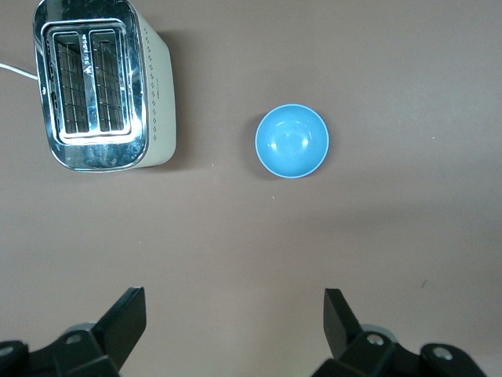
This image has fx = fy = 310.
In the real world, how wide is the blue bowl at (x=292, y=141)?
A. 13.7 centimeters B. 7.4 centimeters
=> A
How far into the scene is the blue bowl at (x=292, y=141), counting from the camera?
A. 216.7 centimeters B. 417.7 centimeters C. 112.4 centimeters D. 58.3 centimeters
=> D
